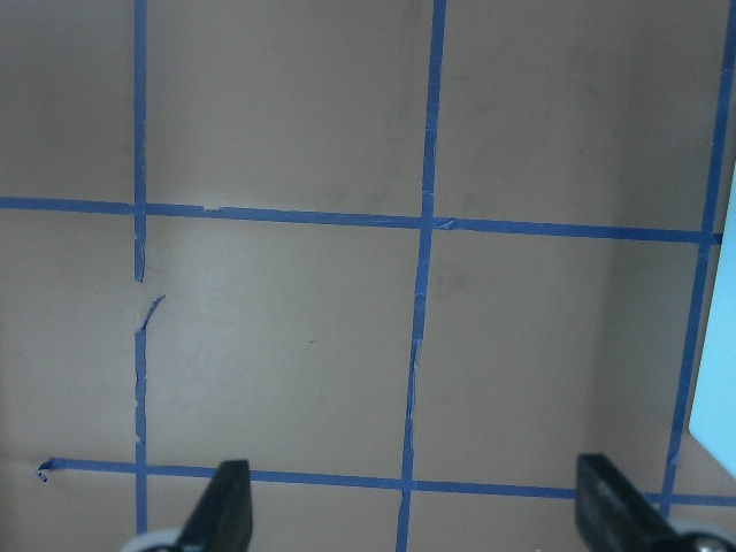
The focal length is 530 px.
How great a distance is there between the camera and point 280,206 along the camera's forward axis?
45.8 centimetres

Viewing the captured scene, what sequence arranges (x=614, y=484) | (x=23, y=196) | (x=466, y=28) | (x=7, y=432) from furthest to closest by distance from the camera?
(x=7, y=432)
(x=23, y=196)
(x=466, y=28)
(x=614, y=484)

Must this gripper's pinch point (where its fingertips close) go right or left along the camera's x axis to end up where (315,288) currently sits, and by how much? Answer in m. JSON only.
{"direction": "left", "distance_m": 0.060}

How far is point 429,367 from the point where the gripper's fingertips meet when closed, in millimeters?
319

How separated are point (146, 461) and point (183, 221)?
0.745ft

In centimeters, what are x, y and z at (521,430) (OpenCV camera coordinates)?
(13.6, 14.0, 48.3)

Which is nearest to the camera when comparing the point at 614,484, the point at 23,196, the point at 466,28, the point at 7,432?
the point at 614,484

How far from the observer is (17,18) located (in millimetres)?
441

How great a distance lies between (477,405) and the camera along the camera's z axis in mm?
480

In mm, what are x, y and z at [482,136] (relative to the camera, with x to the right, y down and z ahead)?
(93, -116, 445)

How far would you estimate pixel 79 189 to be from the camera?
46.0 cm

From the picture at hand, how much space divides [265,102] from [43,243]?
0.232m

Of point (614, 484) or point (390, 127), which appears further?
point (390, 127)

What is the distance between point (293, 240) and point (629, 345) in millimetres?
307

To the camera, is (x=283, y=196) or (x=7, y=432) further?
(x=7, y=432)

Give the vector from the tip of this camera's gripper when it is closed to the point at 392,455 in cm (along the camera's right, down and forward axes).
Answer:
(0.9, 10.7, 32.9)

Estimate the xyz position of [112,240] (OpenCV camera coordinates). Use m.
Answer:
(-0.225, -0.031, 0.466)

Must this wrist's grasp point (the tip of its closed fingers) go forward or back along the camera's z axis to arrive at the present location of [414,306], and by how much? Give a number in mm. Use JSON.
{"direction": "forward", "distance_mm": 307}

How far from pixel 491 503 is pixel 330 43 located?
0.429 metres

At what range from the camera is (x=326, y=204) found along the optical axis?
1.496ft

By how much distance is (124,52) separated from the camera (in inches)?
17.42

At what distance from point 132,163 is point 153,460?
270 millimetres

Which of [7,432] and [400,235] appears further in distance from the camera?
[7,432]

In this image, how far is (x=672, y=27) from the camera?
1.405ft

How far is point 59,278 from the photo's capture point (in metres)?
0.472

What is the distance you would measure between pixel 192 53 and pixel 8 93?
163mm

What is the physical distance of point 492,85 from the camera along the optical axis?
1.438 feet
